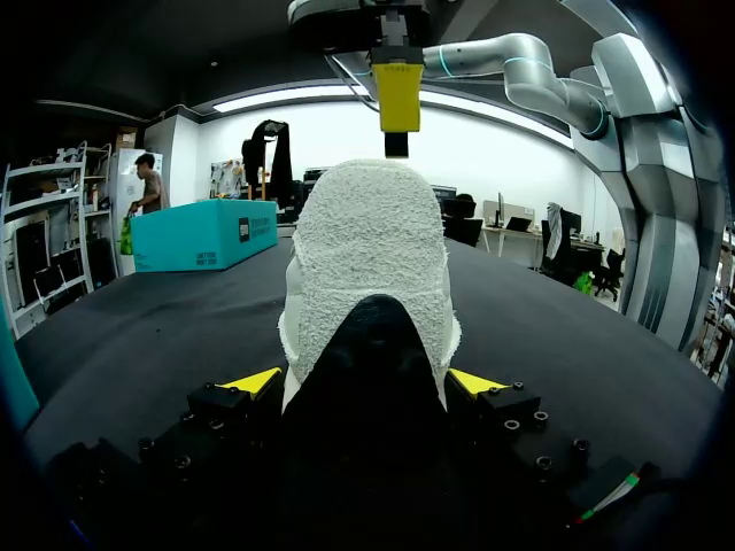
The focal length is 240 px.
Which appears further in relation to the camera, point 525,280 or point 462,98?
point 462,98

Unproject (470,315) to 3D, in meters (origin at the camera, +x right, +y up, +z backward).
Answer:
(0.112, -0.036, -0.242)

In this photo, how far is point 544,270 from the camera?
2.244m

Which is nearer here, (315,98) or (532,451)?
(532,451)

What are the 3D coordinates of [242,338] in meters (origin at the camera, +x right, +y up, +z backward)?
(-0.107, -0.049, -0.188)

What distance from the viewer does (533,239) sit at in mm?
3163

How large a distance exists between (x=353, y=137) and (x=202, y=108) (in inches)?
97.35

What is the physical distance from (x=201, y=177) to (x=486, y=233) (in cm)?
428.5

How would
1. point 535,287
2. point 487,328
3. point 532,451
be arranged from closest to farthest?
point 532,451
point 487,328
point 535,287

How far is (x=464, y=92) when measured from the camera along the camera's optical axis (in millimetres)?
2281

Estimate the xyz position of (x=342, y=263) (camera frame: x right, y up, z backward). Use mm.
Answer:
(-9, 7, -93)

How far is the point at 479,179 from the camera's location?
3000 millimetres

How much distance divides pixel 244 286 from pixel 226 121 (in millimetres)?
3906

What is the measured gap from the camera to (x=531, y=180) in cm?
297.9

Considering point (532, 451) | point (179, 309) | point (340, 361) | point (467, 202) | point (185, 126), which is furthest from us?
point (185, 126)

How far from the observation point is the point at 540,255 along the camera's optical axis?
326.8 centimetres

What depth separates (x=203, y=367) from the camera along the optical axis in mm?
140

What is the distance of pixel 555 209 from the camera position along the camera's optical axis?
1.939 metres

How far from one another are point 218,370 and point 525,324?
11.23 inches

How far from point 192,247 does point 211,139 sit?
12.254 feet

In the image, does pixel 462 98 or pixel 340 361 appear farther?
pixel 462 98

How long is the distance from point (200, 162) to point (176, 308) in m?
3.948

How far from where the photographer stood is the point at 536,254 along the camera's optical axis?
3258 mm
